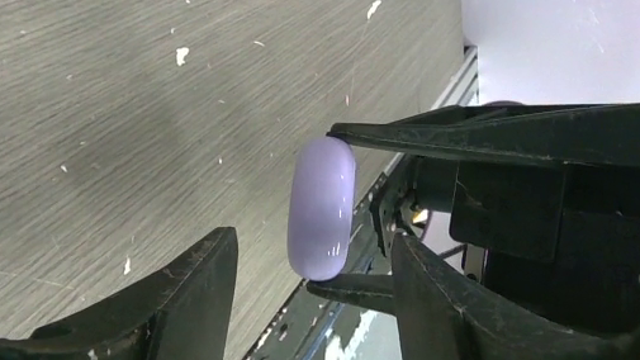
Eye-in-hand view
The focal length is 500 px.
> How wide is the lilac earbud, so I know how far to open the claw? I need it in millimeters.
19 millimetres
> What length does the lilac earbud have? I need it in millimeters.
47 millimetres
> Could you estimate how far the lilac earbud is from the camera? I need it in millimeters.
150 millimetres
